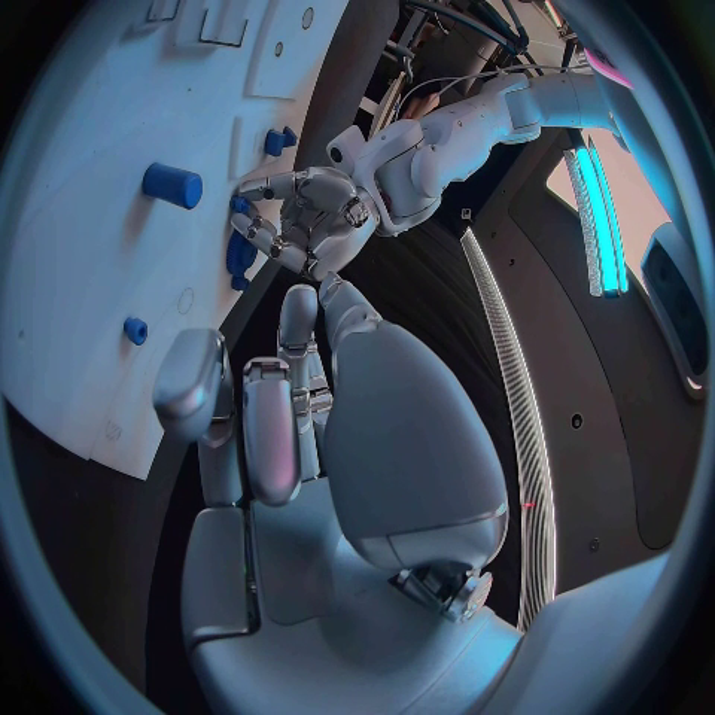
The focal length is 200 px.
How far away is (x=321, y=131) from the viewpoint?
31.9 cm

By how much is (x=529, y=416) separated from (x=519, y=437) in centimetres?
14.6

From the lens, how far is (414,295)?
3.735ft

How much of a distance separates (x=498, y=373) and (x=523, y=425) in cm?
36.7

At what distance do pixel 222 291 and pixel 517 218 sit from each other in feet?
7.933

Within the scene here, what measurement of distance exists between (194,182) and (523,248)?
86.83 inches

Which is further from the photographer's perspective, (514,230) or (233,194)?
(514,230)

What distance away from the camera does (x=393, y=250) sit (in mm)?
1244

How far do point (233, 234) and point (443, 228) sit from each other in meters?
2.456

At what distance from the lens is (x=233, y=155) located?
0.133 metres

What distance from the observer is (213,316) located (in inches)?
9.09

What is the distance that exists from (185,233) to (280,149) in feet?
0.419

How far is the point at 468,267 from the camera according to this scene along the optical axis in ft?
6.360

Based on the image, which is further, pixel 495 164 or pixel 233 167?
pixel 495 164

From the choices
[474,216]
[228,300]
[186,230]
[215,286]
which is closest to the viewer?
[186,230]

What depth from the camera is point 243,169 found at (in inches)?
6.02

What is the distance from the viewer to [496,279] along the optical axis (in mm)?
1645

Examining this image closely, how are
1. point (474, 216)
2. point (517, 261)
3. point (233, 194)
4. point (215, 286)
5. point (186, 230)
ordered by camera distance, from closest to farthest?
point (186, 230) → point (233, 194) → point (215, 286) → point (517, 261) → point (474, 216)

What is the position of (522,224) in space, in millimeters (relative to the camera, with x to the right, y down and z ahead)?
(1628, -1022, 1385)

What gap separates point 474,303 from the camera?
157.8 cm

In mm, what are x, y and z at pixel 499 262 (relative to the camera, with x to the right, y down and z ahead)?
(1467, -751, 1632)

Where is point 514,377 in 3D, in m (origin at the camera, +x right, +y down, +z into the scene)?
(1.240, 0.128, 1.261)

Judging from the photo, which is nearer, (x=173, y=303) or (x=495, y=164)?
(x=173, y=303)
